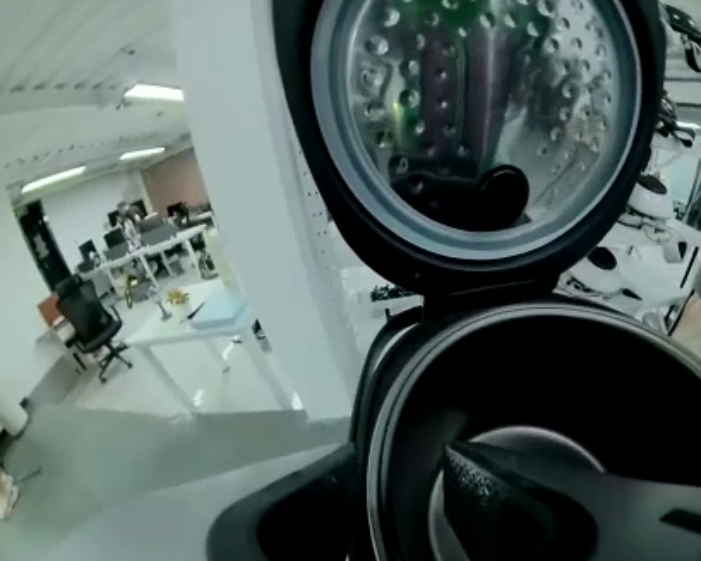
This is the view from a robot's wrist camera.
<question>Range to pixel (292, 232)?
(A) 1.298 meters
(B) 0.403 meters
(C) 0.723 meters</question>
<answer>(C) 0.723 meters</answer>
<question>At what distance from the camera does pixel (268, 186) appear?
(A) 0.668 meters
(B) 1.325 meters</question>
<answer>(A) 0.668 meters</answer>
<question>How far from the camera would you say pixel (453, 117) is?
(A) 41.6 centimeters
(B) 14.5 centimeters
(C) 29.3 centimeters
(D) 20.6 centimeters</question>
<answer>(B) 14.5 centimeters</answer>
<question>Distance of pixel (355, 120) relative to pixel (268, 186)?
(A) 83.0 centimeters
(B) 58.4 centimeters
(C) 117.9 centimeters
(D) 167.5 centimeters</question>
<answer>(B) 58.4 centimeters</answer>
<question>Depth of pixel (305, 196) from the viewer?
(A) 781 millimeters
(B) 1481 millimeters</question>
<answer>(A) 781 millimeters</answer>
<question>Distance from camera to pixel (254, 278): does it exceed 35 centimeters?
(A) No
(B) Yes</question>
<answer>(B) Yes</answer>
